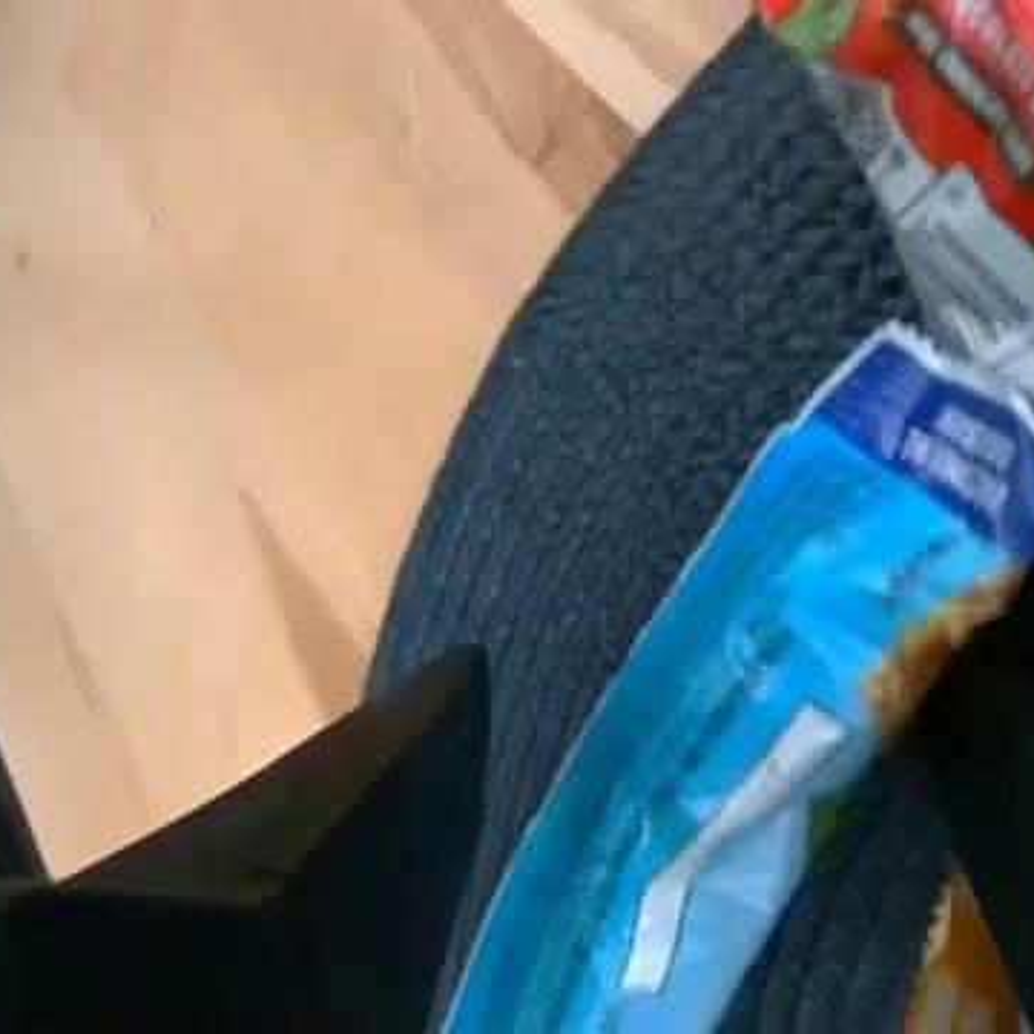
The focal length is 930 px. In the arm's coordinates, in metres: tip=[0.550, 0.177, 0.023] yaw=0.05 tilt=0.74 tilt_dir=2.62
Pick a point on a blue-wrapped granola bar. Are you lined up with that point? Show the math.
Blue-wrapped granola bar: pixel (794, 716)
Going straight down, the gripper lands at: (704, 679)
Gap right in the picture ≈ 0.016 m
Gap up in the picture ≈ -0.002 m
Picture right, in the arm's axes = (cos(yaw), sin(yaw)) = (cos(0.05), sin(0.05)) = (0.999, 0.050)
Picture up, in the arm's axes = (-sin(yaw), cos(yaw)) = (-0.050, 0.999)
Move = gap right × picture right + gap up × picture up = 0.016 × (0.999, 0.050) + (-0.002) × (-0.050, 0.999) = (0.016, -0.001) m
New position = tip + move = (0.550, 0.177) + (0.016, -0.001) = (0.566, 0.176) m
Length of the move = √(0.016² + (-0.001)²) = 0.016 m
Lined up (within 0.02 m)? 0.016 < 0.02, so yes
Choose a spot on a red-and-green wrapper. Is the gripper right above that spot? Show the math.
Red-and-green wrapper: pixel (983, 70)
Going straight down, the gripper lands at: (704, 679)
Gap right in the picture ≈ 0.033 m
Gap up in the picture ≈ 0.059 m
Picture right, in the arm's axes = (cos(yaw), sin(yaw)) = (cos(0.05), sin(0.05)) = (0.999, 0.050)
Picture up, in the arm's axes = (-sin(yaw), cos(yaw)) = (-0.050, 0.999)
Move = gap right × picture right + gap up × picture up = 0.033 × (0.999, 0.050) + 0.059 × (-0.050, 0.999) = (0.030, 0.061) m
New position = tip + move = (0.550, 0.177) + (0.030, 0.061) = (0.580, 0.238) m
Length of the move = √(0.030² + 0.061²) = 0.068 m
Lined up (within 0.02 m)? 0.068 ≥ 0.02, so no
